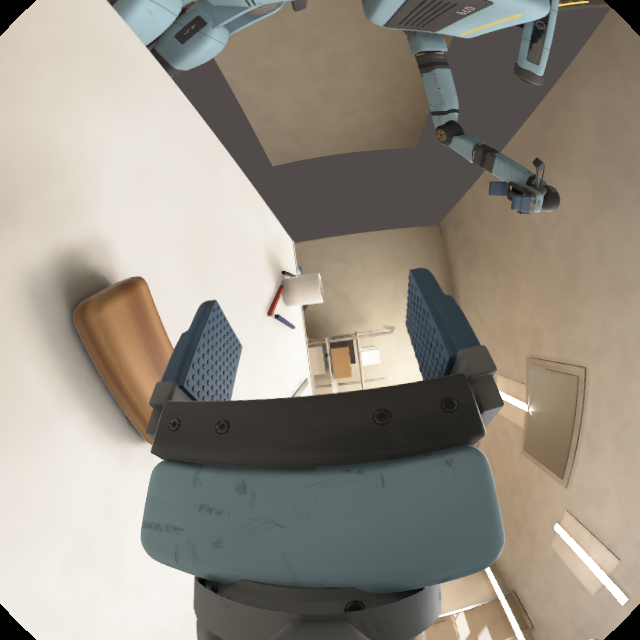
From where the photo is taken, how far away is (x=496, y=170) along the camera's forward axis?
0.55 metres

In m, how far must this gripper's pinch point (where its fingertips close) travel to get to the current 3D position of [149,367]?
0.12

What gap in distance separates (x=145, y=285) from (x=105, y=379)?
0.07 meters

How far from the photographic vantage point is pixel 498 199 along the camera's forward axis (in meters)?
2.20

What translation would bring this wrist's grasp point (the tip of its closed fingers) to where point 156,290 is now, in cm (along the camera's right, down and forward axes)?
(-15.7, -2.5, 8.5)

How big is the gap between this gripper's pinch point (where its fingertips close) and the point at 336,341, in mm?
2990

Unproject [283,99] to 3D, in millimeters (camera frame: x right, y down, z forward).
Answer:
(-538, -3248, 2793)

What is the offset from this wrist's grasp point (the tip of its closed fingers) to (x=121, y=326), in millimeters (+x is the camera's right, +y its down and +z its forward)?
(-122, 8, -3)

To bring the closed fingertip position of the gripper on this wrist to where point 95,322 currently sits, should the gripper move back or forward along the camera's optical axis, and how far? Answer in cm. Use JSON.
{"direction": "back", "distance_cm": 1.9}

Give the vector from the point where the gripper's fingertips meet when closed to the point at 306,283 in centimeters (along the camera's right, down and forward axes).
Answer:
(-3.5, -9.8, 58.1)

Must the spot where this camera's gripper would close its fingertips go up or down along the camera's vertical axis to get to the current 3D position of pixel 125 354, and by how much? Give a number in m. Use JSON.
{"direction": "down", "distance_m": 0.026}

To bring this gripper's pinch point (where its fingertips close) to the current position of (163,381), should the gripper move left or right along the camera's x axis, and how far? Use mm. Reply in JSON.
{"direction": "left", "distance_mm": 60}

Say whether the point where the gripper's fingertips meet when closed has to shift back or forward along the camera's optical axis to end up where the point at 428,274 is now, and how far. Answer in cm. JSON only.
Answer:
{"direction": "back", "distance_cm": 2.4}

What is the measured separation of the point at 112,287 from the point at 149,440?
0.396 feet

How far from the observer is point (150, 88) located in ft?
0.54

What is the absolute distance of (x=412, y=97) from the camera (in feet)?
9.22

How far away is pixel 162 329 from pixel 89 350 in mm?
60

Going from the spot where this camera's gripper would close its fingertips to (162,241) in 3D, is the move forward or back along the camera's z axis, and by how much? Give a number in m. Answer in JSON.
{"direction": "forward", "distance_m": 0.097}

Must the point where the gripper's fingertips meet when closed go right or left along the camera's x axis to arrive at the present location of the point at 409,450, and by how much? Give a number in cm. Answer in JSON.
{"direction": "right", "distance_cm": 2.3}

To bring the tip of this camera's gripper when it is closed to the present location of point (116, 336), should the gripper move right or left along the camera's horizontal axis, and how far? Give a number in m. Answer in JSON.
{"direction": "left", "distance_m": 0.123}
